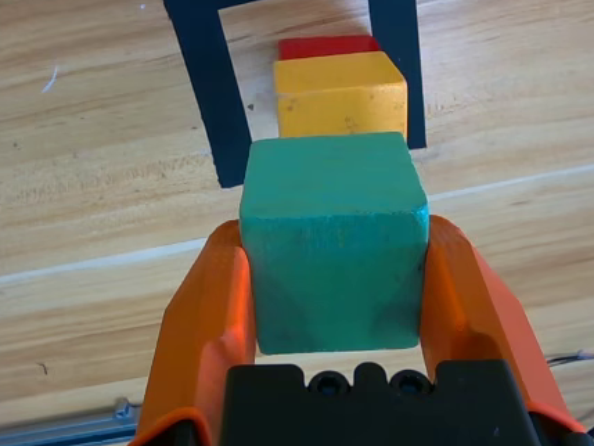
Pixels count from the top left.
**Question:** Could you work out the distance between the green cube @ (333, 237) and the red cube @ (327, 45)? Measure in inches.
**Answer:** 5.0

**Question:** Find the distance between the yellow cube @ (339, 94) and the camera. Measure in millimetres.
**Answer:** 164

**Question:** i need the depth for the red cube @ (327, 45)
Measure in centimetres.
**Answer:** 22.5

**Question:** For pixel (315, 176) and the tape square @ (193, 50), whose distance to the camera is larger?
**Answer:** tape square @ (193, 50)

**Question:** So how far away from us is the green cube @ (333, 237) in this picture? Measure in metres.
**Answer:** 0.125

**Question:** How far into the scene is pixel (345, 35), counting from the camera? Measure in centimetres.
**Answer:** 23.2

